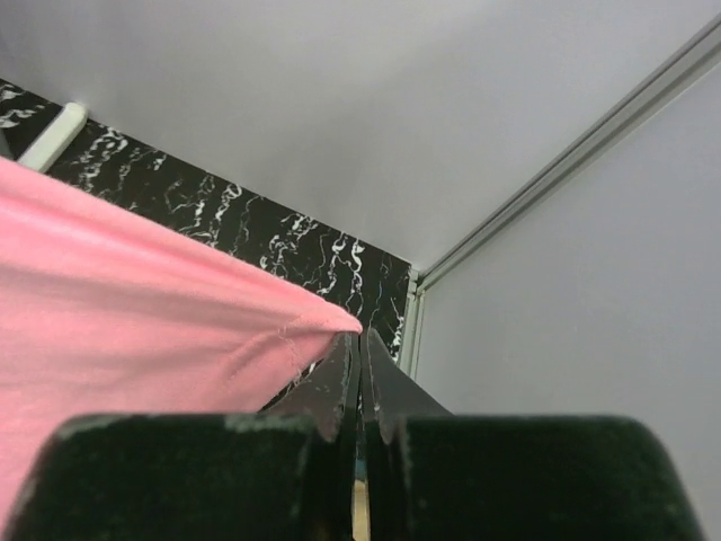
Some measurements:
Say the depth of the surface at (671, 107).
roughly 51cm
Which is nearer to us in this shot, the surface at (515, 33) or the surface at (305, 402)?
the surface at (305, 402)
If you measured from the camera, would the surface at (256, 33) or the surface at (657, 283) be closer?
the surface at (657, 283)
